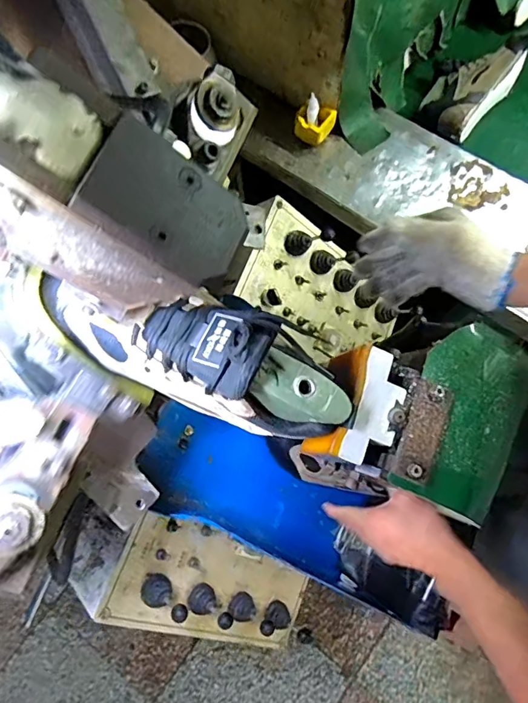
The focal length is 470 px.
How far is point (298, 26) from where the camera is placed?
0.759 metres

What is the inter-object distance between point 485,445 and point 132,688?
4.335 ft

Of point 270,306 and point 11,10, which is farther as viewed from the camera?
point 270,306

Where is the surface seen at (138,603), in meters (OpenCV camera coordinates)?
(-0.168, 0.339, 0.630)

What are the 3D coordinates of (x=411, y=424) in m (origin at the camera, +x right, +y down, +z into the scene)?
(0.126, 0.063, 0.402)

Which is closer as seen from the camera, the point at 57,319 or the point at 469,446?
the point at 57,319

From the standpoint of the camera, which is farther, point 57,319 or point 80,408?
point 57,319

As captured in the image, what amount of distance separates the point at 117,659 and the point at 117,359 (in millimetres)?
1275

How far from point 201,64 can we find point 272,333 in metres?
0.252

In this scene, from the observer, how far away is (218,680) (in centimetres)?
128.3

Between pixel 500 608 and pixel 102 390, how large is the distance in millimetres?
422

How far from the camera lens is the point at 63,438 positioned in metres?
0.318

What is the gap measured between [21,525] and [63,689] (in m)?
1.336

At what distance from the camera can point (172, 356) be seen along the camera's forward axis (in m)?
0.357

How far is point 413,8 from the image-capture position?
830 millimetres

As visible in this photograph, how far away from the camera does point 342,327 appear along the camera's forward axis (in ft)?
2.738

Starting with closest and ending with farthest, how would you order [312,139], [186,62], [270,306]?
[186,62]
[270,306]
[312,139]

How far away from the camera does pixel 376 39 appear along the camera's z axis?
30.72 inches

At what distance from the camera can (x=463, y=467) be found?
41.3cm

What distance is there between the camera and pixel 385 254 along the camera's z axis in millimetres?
515

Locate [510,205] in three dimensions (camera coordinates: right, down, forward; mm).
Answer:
(446, -265, 850)

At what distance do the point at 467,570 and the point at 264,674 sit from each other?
105.5 cm

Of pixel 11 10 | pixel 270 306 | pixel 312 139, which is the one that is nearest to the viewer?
pixel 11 10
